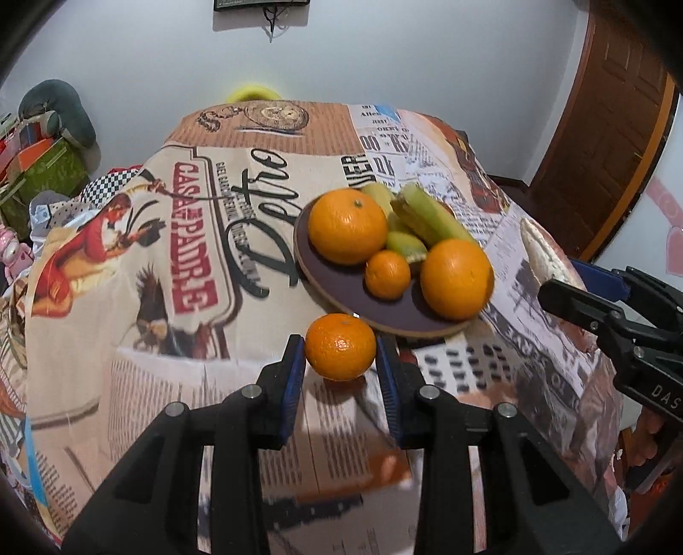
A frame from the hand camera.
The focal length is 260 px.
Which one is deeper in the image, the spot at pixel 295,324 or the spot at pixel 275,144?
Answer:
the spot at pixel 275,144
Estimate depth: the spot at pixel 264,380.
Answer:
3.3 inches
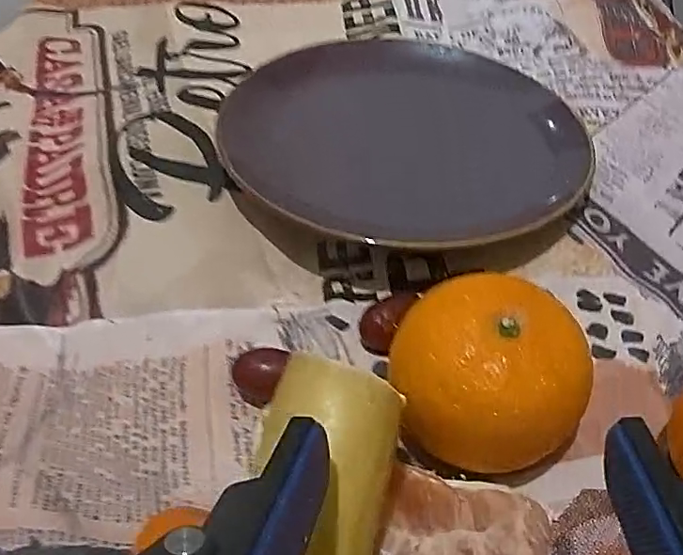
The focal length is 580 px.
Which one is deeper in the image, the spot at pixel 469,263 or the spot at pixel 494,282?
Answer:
the spot at pixel 469,263
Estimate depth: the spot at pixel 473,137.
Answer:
11.8 inches
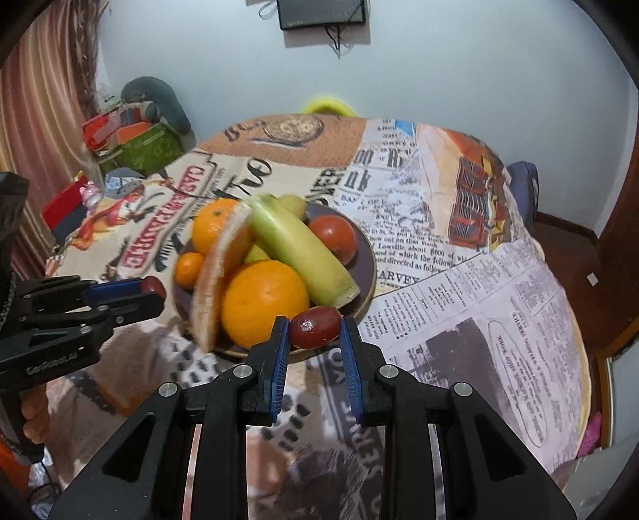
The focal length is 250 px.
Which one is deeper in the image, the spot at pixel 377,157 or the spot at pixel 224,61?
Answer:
the spot at pixel 224,61
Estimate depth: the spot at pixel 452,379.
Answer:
6.0 inches
